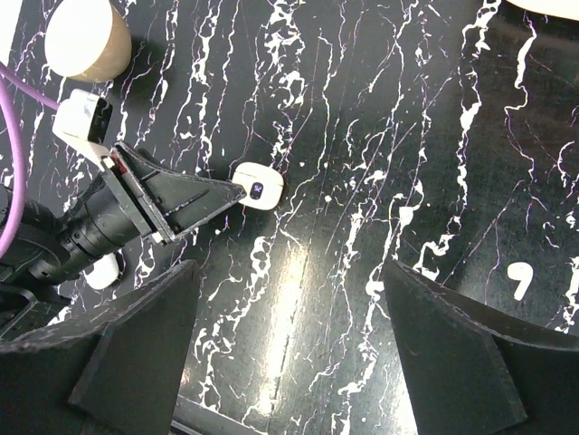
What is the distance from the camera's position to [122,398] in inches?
3.31

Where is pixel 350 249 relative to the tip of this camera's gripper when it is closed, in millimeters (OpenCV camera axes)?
(60, 9, 210)

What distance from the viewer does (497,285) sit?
31.1 centimetres

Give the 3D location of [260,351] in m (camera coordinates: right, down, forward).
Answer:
(-0.036, 0.140, 0.382)

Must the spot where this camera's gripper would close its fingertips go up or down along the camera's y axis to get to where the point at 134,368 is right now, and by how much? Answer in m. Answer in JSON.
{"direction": "down", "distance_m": 0.018}

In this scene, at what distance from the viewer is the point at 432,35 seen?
352 millimetres

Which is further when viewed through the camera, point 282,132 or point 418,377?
point 282,132

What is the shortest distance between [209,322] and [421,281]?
1.109 ft

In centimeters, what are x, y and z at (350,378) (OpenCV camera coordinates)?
(5.6, 15.4, 34.6)

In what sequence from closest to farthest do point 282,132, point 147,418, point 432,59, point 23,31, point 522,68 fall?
point 147,418 < point 522,68 < point 432,59 < point 282,132 < point 23,31

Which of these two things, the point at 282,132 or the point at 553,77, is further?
the point at 282,132

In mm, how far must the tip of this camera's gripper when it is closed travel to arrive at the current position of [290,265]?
232

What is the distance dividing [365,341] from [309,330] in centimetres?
5.7

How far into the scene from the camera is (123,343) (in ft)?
0.28

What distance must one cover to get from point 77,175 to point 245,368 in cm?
36.4

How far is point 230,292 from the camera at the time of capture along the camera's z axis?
0.40 meters

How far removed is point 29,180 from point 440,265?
59.4 centimetres

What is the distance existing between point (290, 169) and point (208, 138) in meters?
0.12

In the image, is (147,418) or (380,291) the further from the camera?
(380,291)

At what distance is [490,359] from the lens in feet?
0.22

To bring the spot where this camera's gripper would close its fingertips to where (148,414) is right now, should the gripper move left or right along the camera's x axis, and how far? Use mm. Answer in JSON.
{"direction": "left", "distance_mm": 39}

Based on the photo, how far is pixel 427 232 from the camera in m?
0.34

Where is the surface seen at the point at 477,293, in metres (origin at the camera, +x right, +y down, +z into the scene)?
(0.165, 0.064, 0.315)

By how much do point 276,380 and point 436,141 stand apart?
0.29 meters

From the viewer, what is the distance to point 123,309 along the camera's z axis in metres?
0.09

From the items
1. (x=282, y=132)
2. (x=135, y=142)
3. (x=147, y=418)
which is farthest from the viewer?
(x=135, y=142)

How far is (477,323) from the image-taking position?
79 mm
